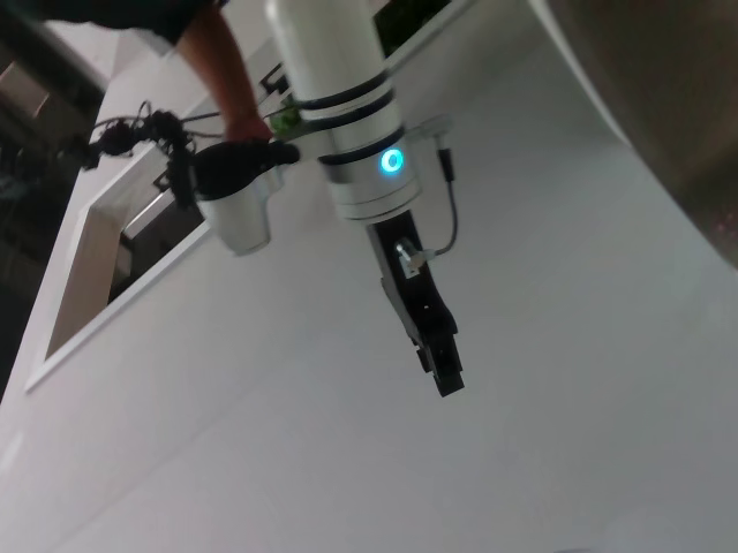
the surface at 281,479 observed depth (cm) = 64.6
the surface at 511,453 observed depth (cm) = 51.4
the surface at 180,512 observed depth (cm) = 71.2
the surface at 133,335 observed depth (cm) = 101.2
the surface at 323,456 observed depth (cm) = 63.0
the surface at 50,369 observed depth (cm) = 114.1
